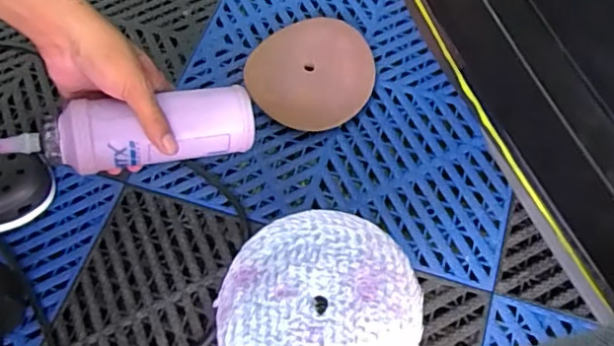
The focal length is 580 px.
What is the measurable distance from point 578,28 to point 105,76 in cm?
35.3

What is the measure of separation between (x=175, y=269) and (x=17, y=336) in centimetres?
16.0

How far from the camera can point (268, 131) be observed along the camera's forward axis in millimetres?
656

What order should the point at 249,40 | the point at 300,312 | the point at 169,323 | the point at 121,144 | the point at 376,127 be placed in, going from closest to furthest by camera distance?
the point at 300,312 < the point at 121,144 < the point at 169,323 < the point at 376,127 < the point at 249,40

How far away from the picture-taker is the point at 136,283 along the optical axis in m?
0.603

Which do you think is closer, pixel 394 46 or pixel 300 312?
pixel 300 312

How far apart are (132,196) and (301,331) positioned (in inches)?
11.97

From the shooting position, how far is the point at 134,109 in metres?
0.458

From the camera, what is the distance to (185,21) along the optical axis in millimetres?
737

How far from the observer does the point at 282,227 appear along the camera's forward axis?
0.451 meters

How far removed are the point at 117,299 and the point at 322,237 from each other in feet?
0.861

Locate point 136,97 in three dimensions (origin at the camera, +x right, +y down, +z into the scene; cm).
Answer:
(-13.1, -5.9, 45.5)

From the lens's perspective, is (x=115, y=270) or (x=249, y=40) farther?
(x=249, y=40)

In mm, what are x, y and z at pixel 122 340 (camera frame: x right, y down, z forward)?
(-174, 158, 580)

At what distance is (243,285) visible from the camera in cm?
43.7

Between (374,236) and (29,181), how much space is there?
0.386m

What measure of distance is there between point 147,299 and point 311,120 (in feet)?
0.801

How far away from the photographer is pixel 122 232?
0.628 metres

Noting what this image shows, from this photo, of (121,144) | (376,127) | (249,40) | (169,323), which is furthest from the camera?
(249,40)

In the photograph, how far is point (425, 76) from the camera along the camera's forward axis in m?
0.662

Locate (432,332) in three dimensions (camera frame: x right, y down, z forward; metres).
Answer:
(0.118, 0.147, 0.551)

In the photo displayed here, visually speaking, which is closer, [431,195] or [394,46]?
[431,195]

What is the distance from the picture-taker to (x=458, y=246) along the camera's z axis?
1.896ft
